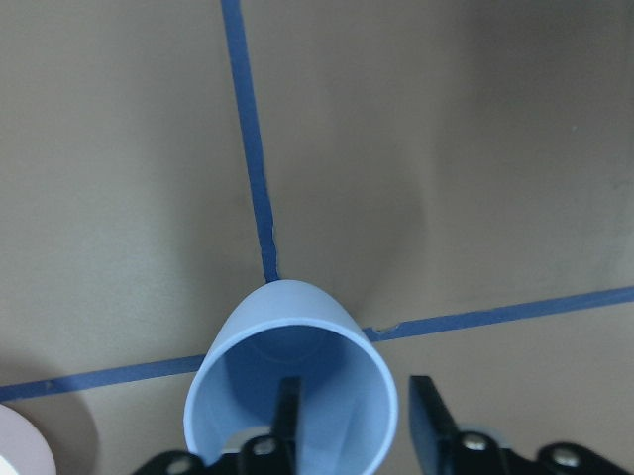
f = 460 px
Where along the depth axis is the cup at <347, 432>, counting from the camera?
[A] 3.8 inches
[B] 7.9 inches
[B]
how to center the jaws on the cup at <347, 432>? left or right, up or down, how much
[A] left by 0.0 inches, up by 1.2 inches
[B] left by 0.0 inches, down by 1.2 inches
[B]
